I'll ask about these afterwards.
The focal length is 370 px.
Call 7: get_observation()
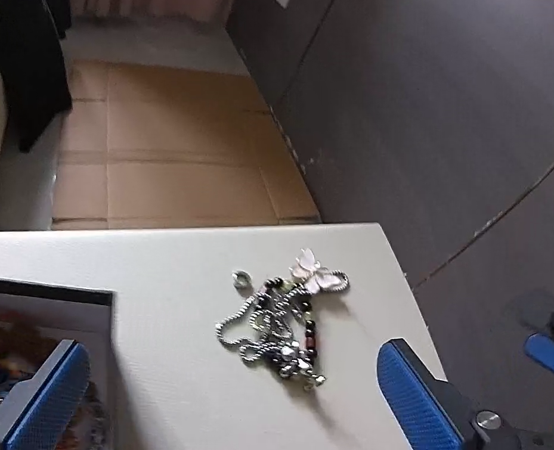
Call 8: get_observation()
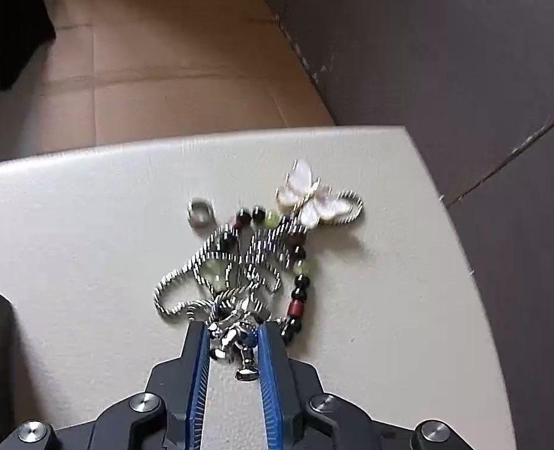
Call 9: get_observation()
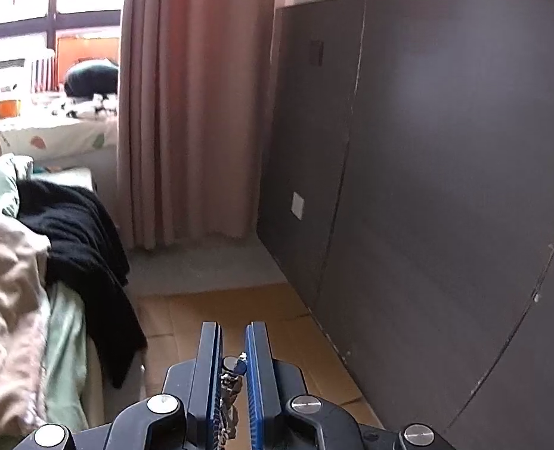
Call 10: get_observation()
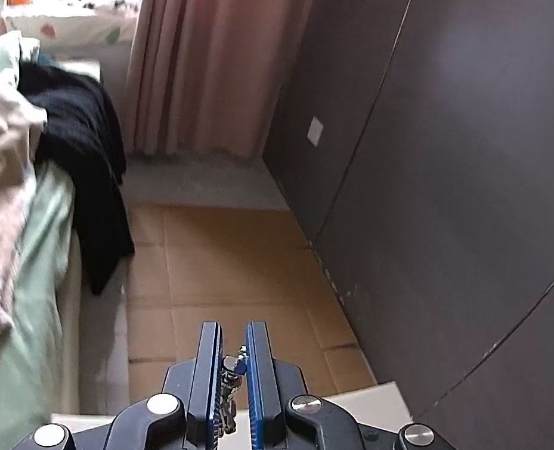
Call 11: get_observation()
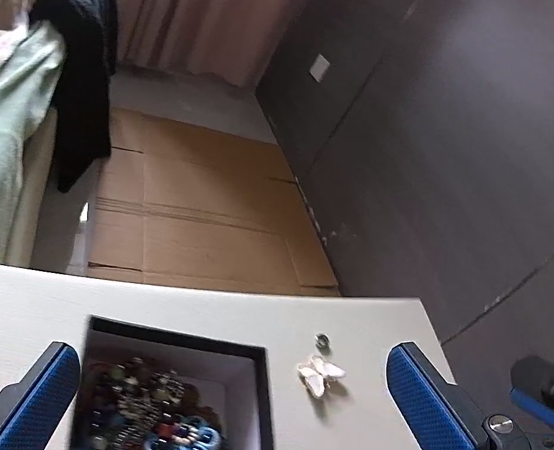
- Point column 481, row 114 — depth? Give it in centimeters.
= 71.0
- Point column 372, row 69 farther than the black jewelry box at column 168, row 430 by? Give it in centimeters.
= 87.6
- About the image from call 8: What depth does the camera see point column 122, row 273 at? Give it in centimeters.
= 15.3
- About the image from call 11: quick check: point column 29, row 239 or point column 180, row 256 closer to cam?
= point column 29, row 239
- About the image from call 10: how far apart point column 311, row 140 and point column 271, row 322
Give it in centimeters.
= 73.7
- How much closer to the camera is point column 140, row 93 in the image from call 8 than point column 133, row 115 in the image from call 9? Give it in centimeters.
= 64.3
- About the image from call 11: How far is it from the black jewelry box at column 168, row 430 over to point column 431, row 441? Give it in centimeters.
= 14.1
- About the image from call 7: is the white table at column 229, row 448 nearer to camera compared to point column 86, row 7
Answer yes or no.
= yes
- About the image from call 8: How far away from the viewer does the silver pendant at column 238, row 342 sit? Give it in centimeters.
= 15.4
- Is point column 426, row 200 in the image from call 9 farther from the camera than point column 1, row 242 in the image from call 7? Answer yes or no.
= yes
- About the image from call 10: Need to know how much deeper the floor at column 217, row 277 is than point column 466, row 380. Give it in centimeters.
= 45.5
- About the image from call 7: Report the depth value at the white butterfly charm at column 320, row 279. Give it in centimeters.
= 28.7
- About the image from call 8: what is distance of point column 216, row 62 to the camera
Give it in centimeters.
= 86.1
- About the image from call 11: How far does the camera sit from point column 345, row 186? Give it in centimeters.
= 109.7
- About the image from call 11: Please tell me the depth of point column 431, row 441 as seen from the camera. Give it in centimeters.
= 7.8
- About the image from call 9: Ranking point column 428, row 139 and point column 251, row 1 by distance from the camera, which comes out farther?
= point column 251, row 1
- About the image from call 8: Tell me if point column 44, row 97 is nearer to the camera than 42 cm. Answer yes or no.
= no
